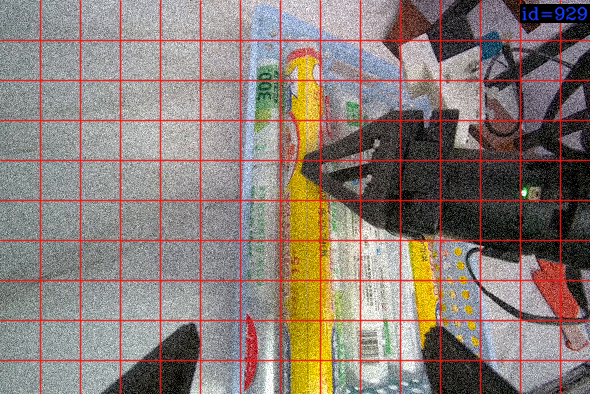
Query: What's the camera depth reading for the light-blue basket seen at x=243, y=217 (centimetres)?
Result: 16 cm
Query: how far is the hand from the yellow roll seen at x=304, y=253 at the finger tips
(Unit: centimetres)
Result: 9 cm
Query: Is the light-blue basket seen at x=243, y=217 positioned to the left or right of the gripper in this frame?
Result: Left
